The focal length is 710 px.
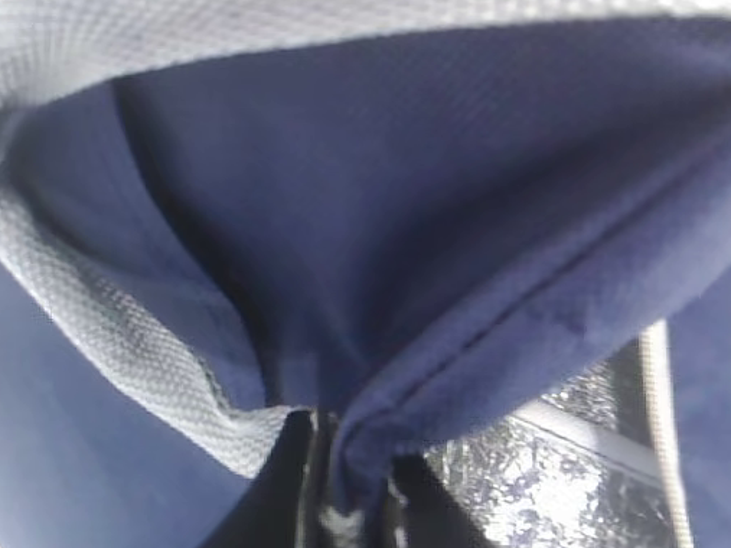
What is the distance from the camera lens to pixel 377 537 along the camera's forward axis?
0.278 ft

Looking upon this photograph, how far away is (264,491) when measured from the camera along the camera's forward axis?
0.294 feet

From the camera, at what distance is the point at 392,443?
10.1cm

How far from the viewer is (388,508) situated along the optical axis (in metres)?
0.087

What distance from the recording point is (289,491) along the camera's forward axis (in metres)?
0.089

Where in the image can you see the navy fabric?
(446,244)

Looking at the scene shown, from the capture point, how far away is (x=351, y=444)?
10.0 cm
